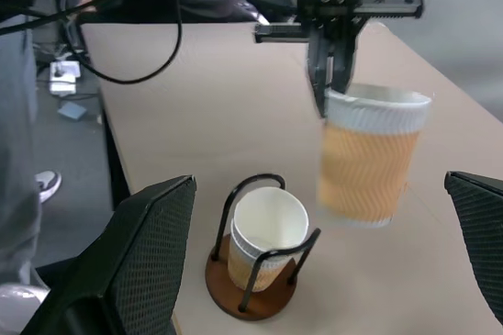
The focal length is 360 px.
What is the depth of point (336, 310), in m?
0.383
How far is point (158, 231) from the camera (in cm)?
7.7
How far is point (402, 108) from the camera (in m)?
0.220
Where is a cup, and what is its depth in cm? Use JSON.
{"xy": [374, 124], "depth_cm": 22.4}
